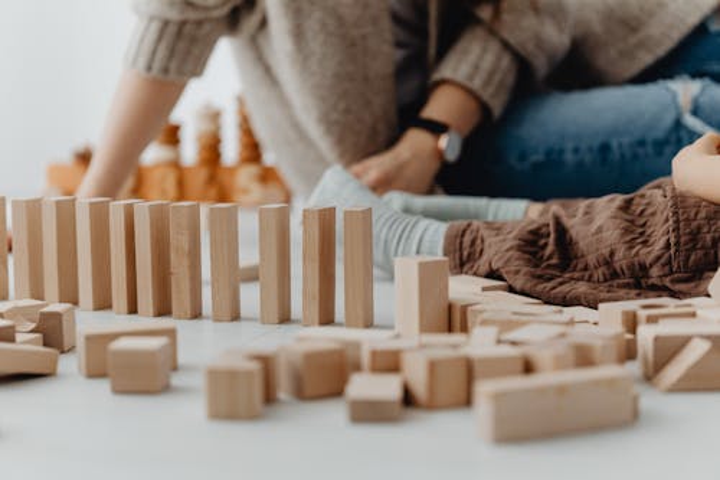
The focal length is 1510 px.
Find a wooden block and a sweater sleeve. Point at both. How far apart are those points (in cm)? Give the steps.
Wooden block: pixel (555, 402), depth ≈ 84.9 cm
Sweater sleeve: pixel (480, 67), depth ≈ 162.3 cm
Gap in the image plane ≈ 27.8 cm
Depth gap = 162.3 − 84.9 = 77.4 cm
Straight-line distance = √(gap in the image plane² + depth gap²) = √(27.8² + 77.4²) = 82.2 cm
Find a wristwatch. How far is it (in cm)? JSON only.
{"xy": [444, 137], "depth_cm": 160.8}
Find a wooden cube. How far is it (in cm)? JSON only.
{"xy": [313, 369], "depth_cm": 91.6}
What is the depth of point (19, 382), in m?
0.967
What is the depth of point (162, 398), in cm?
92.8
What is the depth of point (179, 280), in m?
1.134
